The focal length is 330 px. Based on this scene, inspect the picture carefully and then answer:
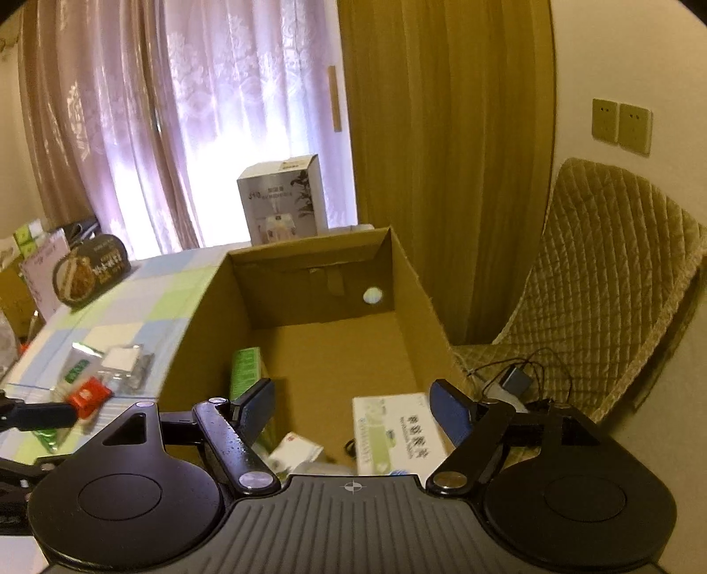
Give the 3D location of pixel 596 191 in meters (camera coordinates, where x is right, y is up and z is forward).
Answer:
(0.468, 0.220, 0.477)

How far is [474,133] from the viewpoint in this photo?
62.3 centimetres

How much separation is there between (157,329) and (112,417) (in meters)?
0.185

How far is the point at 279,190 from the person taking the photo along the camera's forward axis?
53.3 centimetres

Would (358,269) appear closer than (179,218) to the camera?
Yes

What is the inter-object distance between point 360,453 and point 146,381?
0.332 m

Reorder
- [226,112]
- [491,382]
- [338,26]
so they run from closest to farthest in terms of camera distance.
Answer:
[338,26], [491,382], [226,112]

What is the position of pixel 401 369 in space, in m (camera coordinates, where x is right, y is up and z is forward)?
(0.058, -0.073, 0.381)

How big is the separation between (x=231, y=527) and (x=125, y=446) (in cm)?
3.6

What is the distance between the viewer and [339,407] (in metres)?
0.349

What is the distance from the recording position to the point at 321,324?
462 mm

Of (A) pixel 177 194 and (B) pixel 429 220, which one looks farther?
(A) pixel 177 194

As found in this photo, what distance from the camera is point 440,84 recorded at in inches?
21.98

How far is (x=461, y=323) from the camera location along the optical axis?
0.934 m

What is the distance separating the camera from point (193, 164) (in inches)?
51.73

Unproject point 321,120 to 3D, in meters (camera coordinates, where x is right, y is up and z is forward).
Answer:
(-0.126, 0.807, 1.273)

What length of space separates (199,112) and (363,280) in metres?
1.348

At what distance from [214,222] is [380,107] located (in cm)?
116.2

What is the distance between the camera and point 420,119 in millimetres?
603

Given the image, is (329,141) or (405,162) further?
(329,141)

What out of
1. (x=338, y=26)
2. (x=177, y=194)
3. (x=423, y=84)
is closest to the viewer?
(x=338, y=26)

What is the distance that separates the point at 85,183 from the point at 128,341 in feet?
4.906

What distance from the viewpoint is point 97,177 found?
1.262 m
